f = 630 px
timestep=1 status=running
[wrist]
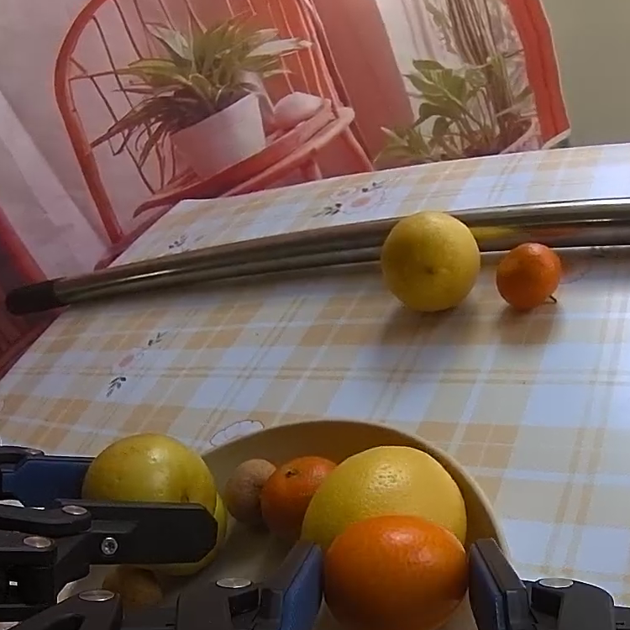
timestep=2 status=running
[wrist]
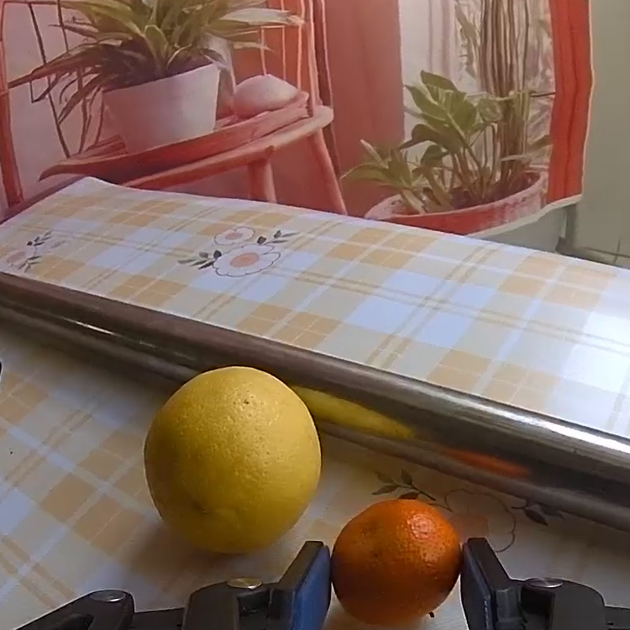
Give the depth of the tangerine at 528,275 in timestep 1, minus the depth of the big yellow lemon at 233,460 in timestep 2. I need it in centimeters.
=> 14.5 centimetres
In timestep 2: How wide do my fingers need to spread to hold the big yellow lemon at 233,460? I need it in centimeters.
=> 5.4 centimetres
